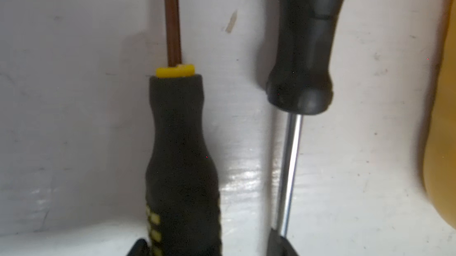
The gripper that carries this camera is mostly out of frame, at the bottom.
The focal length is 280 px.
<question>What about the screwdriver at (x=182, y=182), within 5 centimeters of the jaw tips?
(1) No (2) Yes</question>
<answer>2</answer>
